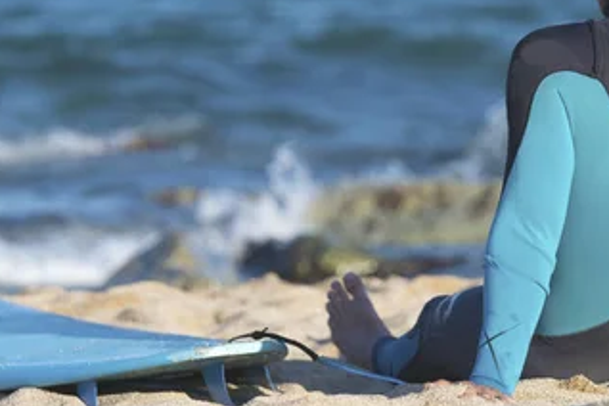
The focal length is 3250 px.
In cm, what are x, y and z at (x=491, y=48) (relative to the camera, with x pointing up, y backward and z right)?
(117, -2469, 142)

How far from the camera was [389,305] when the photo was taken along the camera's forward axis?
1144 centimetres

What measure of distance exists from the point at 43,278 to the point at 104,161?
4.42 metres

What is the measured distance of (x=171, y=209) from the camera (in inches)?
698

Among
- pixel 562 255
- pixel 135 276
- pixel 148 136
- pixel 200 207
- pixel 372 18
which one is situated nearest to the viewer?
pixel 562 255

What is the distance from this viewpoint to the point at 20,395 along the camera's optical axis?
8.25 m

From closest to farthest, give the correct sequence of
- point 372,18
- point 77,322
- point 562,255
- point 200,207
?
1. point 562,255
2. point 77,322
3. point 200,207
4. point 372,18

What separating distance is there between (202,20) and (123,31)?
89 centimetres

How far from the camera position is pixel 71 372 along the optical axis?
8321mm

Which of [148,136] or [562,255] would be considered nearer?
[562,255]

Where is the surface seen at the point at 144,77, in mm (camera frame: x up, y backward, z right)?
(913, -23711, -1164)

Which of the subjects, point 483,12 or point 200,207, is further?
point 483,12

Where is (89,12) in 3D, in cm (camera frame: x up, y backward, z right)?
(158, -2695, -178)

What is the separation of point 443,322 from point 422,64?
53.1 ft

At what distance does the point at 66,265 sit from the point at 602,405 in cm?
1003

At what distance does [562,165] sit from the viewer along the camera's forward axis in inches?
265

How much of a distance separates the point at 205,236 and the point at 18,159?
4.63m

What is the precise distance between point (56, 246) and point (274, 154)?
347cm

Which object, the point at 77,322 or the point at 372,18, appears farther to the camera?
the point at 372,18

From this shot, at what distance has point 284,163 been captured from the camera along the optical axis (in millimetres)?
19380

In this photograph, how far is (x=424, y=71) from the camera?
23811mm

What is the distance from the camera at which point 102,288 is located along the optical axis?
1446cm

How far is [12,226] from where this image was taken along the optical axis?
17.3 metres
